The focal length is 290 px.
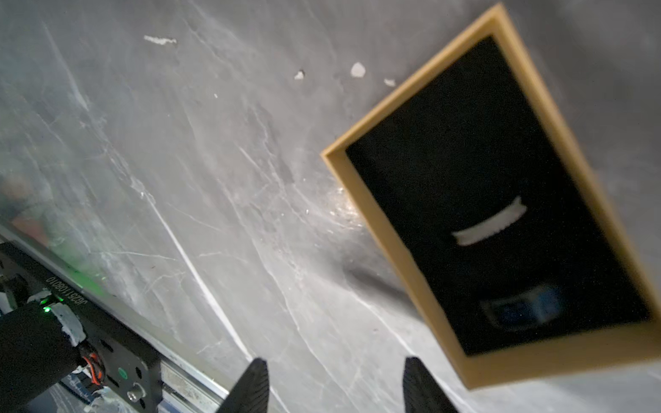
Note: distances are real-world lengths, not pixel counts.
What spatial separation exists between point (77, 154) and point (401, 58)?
0.646 ft

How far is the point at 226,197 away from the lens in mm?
134

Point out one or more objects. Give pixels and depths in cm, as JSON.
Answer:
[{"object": "tan-rimmed box", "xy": [392, 250], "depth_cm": 9.4}]

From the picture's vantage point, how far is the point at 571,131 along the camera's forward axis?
76mm

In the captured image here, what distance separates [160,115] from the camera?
135 mm

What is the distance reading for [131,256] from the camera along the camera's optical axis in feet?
0.608

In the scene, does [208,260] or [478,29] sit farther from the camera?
[208,260]

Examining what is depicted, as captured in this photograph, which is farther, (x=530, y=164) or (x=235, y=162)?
(x=235, y=162)

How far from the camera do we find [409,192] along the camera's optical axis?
0.098 meters

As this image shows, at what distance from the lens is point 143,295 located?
195 mm

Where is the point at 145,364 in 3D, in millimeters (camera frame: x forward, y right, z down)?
(200, -132, 105)

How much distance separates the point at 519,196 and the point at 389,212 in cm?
3.9

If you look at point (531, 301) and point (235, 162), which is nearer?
point (531, 301)

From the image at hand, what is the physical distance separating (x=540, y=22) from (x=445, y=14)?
0.90 inches

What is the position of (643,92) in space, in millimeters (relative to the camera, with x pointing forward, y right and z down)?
(68, 74, -25)

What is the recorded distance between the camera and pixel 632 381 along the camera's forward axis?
0.290 ft

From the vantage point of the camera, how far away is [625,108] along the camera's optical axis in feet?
0.232

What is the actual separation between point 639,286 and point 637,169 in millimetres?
30
